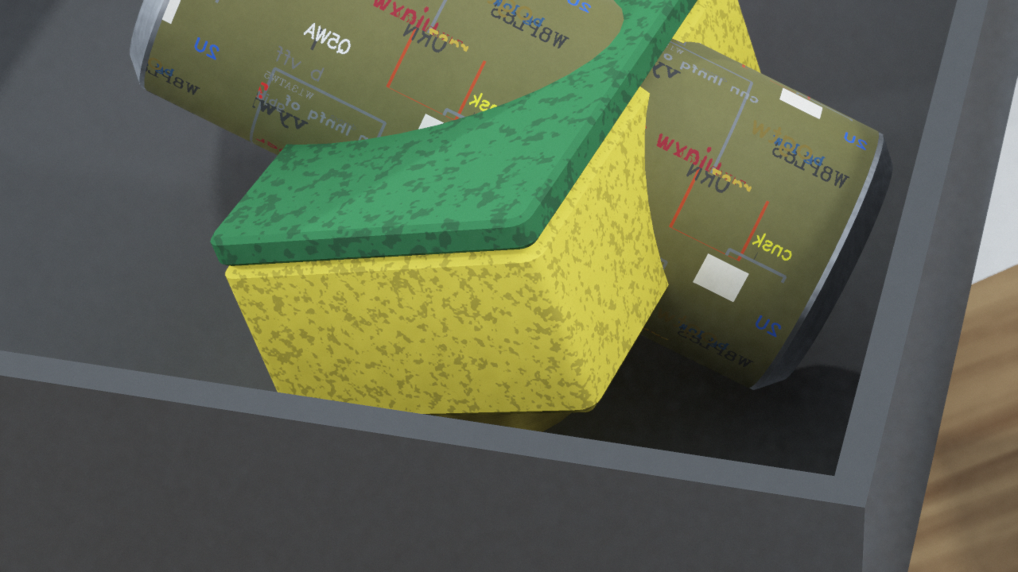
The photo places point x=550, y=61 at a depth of 48.2 cm.
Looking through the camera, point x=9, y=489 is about 45.1 cm away.
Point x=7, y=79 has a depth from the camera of 61.6 cm.
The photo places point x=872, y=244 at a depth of 55.7 cm.
